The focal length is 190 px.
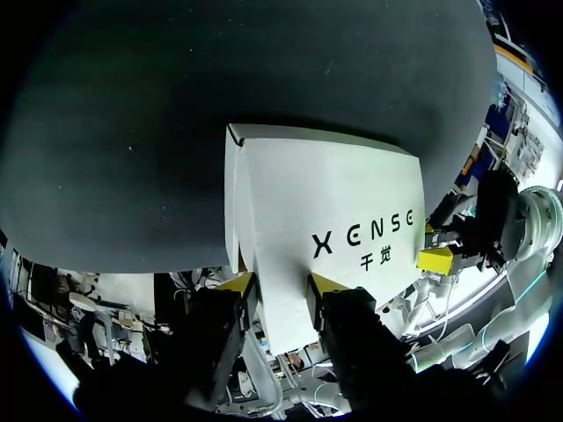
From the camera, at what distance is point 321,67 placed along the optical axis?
0.353ft

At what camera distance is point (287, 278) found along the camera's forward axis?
98 millimetres

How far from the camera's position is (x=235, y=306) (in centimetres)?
6.6

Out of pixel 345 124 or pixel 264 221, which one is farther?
pixel 345 124

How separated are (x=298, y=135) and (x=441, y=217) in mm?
1235

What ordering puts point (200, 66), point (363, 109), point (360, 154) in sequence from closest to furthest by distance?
point (200, 66) < point (360, 154) < point (363, 109)

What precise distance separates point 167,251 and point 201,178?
0.362ft

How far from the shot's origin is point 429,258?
0.434 feet

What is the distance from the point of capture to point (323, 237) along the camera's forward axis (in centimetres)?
10.6

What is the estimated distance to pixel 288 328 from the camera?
99 millimetres

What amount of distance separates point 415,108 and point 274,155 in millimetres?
202

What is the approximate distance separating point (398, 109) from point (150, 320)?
12.211 feet

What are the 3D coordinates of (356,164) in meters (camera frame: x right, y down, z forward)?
(0.049, -0.028, 0.114)

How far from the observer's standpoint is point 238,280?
9.2cm

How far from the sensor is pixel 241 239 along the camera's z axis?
113 millimetres

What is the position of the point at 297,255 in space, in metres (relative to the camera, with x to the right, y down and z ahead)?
(0.008, 0.027, 0.100)

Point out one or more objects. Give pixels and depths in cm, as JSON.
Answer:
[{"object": "printed lid", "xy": [343, 202], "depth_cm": 11.1}]

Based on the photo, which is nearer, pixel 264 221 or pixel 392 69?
pixel 264 221
